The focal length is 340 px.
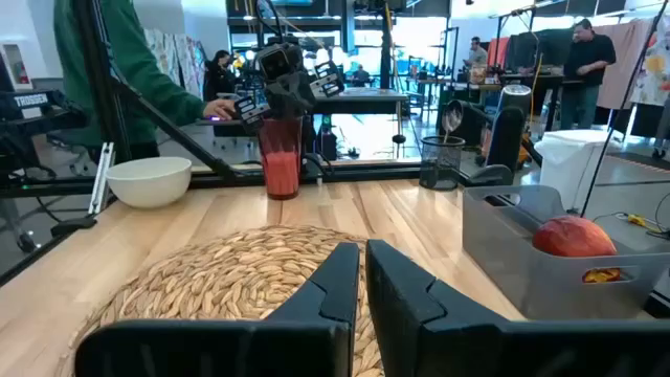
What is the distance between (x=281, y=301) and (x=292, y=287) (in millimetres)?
24

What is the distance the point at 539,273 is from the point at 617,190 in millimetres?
3879

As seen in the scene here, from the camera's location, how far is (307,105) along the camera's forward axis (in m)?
0.55

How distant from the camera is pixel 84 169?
2.534 ft

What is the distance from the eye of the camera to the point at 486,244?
0.41 meters

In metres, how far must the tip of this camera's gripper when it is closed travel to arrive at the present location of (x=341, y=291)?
0.04

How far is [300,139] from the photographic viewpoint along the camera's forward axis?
65.2 cm

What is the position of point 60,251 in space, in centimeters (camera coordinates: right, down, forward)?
(-39.2, 8.8, 48.6)

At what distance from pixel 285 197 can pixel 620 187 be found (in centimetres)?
394.7

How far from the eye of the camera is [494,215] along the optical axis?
38.9 cm

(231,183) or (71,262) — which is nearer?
(71,262)

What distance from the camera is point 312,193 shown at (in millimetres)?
705

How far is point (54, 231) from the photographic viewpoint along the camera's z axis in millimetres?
548

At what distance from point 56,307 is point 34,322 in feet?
0.08

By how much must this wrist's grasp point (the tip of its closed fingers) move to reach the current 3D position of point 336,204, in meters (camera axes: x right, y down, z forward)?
(-0.001, 0.008, 0.539)

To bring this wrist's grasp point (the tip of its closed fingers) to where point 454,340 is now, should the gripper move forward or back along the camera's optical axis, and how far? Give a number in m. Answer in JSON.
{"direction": "back", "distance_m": 0.057}

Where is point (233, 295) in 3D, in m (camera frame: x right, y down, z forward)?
(-0.108, 0.116, 0.375)

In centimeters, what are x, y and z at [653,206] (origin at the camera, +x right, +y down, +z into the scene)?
(272.4, 13.7, 284.9)

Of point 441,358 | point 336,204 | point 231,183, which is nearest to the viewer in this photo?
point 441,358

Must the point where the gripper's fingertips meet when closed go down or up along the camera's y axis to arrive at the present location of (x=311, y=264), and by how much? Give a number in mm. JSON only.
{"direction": "down", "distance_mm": 74}

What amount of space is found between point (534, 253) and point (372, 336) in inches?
6.96

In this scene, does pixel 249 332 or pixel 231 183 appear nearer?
pixel 249 332

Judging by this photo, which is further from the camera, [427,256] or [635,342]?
[427,256]

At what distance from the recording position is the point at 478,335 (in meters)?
0.04

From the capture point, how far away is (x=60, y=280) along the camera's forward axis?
1.379 feet

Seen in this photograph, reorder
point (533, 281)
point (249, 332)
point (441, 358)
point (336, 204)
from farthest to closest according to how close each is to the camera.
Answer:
1. point (336, 204)
2. point (533, 281)
3. point (441, 358)
4. point (249, 332)

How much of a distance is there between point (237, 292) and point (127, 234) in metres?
0.27
